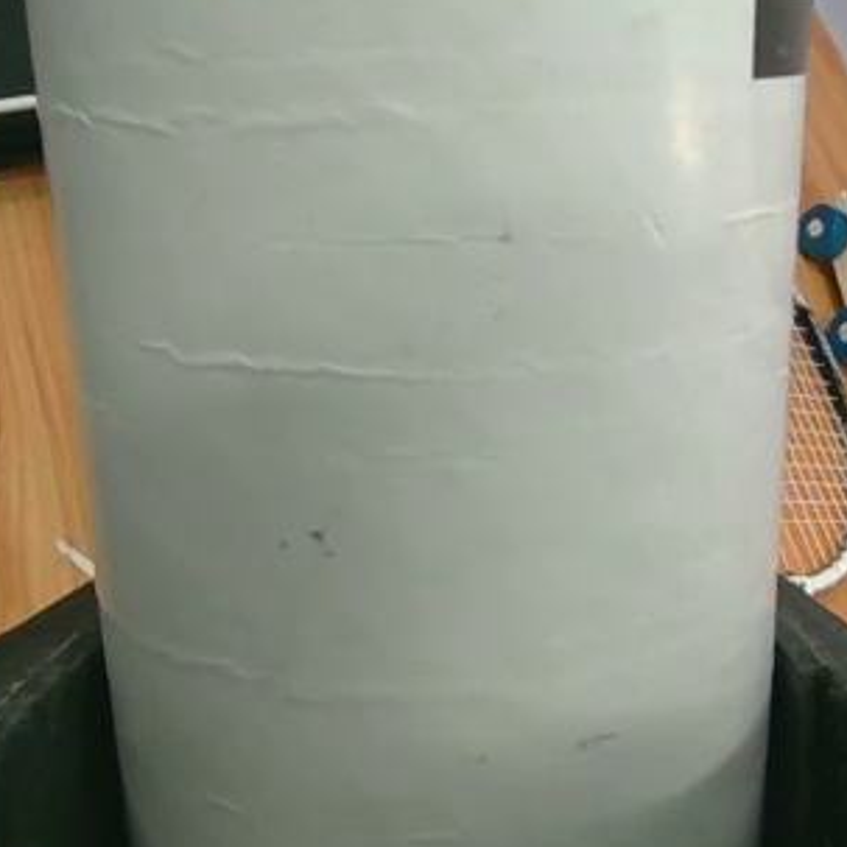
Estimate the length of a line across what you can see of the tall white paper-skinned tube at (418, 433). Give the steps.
Physical size ≈ 5.1 cm
Endpoints: (90, 433), (781, 433)
Apparent size = 781 − 90 = 691 px
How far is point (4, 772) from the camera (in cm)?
8.9
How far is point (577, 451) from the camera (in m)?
0.079
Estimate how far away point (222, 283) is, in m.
0.077
